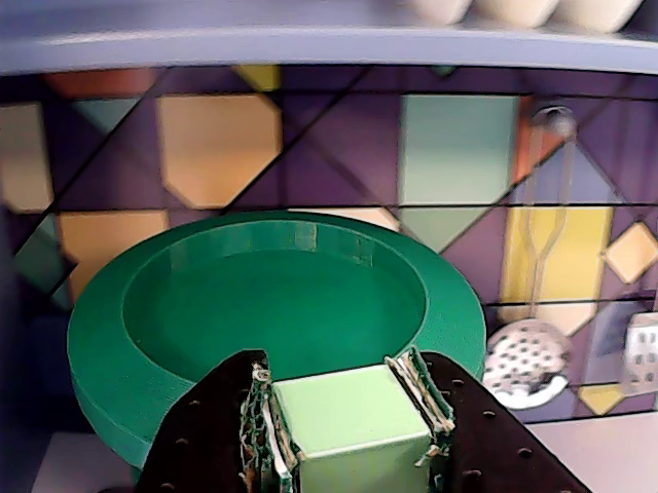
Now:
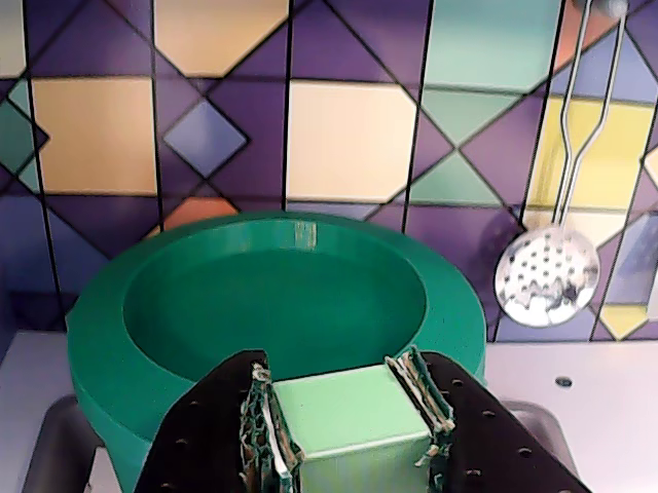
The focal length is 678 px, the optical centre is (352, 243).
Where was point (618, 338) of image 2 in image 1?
[599, 414]
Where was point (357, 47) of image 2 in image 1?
[340, 177]
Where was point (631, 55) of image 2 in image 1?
[581, 165]
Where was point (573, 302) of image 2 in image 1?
[551, 386]
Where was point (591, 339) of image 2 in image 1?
[574, 417]
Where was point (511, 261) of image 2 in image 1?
[491, 354]
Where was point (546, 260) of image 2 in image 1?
[524, 350]
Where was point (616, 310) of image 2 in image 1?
[594, 390]
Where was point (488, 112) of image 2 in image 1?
[460, 224]
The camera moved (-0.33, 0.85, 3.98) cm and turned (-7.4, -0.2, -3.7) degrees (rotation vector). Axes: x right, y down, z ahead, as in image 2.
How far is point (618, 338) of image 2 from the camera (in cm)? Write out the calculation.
In image 1: (599, 414)
Lens distortion: too large to triangulate
Estimated depth ≈ 37.4 cm
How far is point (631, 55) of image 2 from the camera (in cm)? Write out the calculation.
In image 1: (581, 165)
Lens distortion: too large to triangulate
Estimated depth ≈ 29.5 cm
